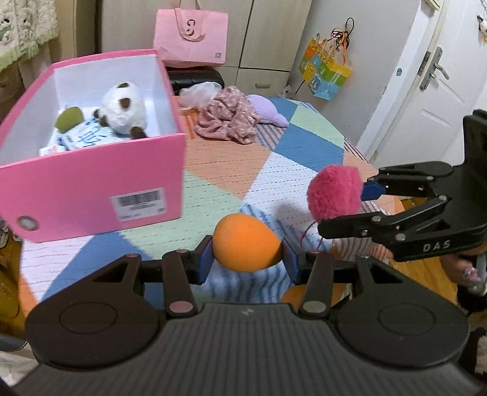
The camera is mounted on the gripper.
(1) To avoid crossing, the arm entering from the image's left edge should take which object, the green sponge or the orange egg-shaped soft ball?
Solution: The green sponge
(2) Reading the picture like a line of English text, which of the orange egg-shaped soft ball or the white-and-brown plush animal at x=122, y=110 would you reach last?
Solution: The orange egg-shaped soft ball
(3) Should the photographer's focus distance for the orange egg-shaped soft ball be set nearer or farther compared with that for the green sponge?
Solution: Nearer
